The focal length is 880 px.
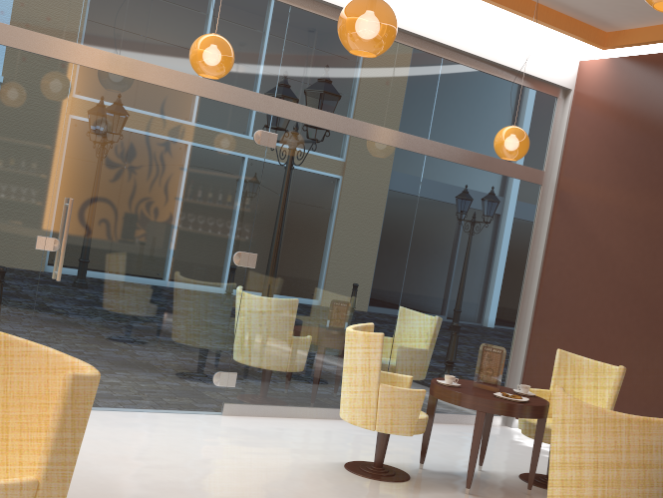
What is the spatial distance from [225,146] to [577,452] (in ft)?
12.7

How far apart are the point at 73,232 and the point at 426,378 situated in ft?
12.0

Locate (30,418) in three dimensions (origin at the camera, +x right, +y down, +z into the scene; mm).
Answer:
(-1097, 618, 3220)

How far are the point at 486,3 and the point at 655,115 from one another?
6.16 ft

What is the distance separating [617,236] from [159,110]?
438 cm

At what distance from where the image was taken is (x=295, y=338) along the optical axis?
7592 millimetres

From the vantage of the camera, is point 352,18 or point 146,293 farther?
point 146,293

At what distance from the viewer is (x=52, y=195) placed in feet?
20.9

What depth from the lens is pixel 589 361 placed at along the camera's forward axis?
7082 millimetres

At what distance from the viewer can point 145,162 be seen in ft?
22.0

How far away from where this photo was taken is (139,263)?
22.2 feet

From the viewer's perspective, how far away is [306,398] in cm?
771

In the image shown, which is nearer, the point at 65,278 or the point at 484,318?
the point at 65,278

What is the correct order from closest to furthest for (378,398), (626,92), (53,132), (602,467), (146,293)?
1. (602,467)
2. (378,398)
3. (53,132)
4. (146,293)
5. (626,92)

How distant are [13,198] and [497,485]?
4.04 meters

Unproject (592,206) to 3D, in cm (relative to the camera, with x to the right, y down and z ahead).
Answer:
(254, -42, 858)

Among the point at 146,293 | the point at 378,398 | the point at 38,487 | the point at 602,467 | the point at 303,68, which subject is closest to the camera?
the point at 38,487

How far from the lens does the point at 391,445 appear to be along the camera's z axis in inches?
284

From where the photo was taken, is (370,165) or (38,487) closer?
(38,487)

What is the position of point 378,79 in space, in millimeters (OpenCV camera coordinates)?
(412, -1484, 7790)

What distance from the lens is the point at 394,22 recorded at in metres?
4.34

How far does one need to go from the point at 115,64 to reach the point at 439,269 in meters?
3.55

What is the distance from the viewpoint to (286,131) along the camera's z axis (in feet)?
24.1
